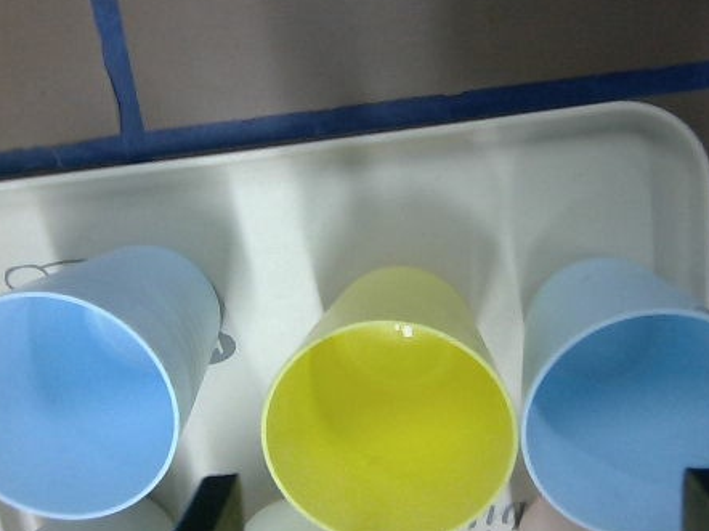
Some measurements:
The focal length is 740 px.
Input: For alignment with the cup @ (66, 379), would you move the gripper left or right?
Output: left
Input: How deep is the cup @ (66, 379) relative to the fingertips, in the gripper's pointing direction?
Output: 10 cm
